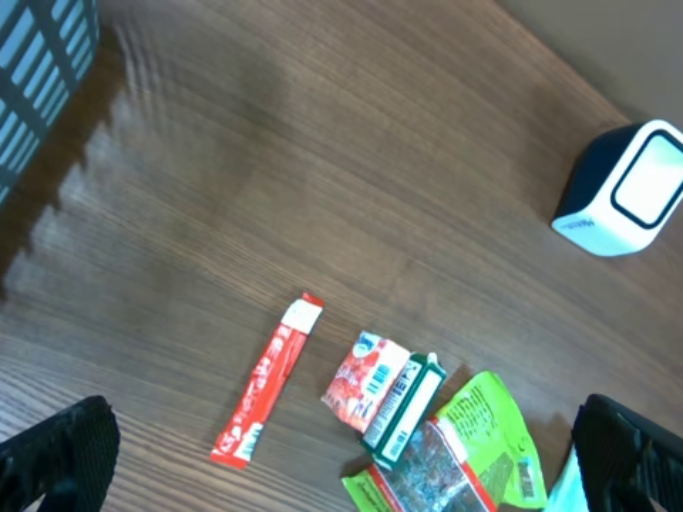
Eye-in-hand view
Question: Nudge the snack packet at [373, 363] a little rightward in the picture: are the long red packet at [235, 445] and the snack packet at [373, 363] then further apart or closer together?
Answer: Further apart.

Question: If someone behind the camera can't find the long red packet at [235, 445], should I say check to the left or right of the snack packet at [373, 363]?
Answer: Left.

